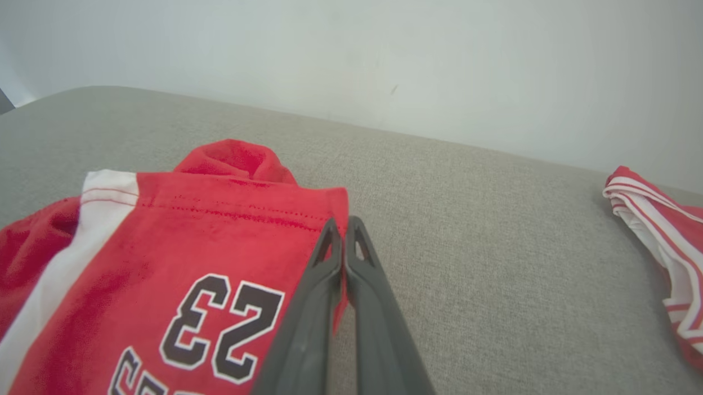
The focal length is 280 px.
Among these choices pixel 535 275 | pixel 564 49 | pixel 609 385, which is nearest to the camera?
pixel 609 385

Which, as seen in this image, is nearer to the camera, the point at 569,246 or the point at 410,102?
the point at 569,246

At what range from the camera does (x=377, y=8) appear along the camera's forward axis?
16.44 inches

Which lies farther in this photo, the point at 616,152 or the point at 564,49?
the point at 616,152

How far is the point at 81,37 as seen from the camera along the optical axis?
62.2 centimetres

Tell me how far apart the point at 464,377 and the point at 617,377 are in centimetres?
8.8

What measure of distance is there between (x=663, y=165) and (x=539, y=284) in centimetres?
42.7

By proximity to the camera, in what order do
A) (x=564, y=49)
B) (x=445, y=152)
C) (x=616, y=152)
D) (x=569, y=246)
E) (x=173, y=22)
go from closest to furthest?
(x=569, y=246) < (x=445, y=152) < (x=564, y=49) < (x=616, y=152) < (x=173, y=22)

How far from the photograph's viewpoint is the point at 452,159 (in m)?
0.309

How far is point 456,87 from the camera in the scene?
1.447 ft

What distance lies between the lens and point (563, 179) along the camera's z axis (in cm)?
29.0

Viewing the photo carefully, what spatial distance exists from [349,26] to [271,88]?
191 millimetres

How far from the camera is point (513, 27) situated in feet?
1.236

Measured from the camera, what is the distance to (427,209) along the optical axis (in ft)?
0.770

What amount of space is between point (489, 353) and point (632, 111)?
44.8 centimetres

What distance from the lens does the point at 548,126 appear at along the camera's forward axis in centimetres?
42.7

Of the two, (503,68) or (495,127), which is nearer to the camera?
(503,68)

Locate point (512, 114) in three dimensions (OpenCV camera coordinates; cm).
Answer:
(25.4, -13.1, 43.5)

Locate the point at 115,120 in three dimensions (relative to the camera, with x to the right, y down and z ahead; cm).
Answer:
(-28.3, -9.2, 33.2)

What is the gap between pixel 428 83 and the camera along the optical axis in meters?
0.452

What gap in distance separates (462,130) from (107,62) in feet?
2.611

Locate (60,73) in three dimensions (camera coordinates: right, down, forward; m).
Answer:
(-0.769, -0.327, 0.717)

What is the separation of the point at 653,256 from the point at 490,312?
0.526 ft
